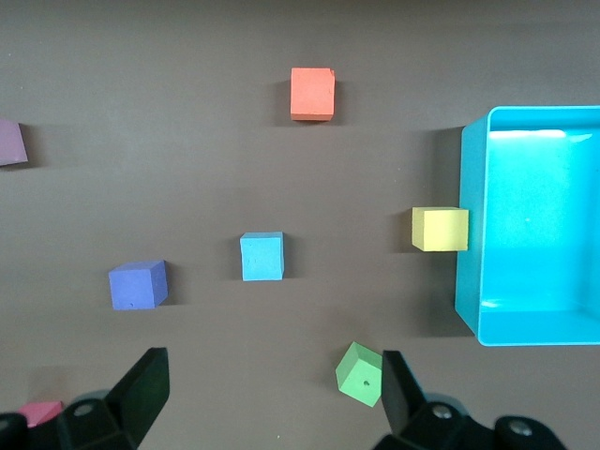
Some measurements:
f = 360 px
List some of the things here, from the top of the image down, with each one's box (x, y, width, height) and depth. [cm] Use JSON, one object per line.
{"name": "orange cube", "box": [291, 68, 44, 53], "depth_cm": 49.3}
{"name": "blue plastic bin", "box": [456, 106, 144, 240], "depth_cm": 58.5}
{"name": "purple cube", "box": [0, 118, 28, 48], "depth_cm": 53.8}
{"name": "yellow cube", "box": [412, 207, 57, 44], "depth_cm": 51.9}
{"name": "light blue cube", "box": [240, 232, 44, 49], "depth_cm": 52.5}
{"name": "light blue cube", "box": [109, 261, 59, 49], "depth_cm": 53.1}
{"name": "green cube", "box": [336, 342, 46, 65], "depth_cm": 54.8}
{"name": "pink cube", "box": [19, 401, 44, 27], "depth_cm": 58.4}

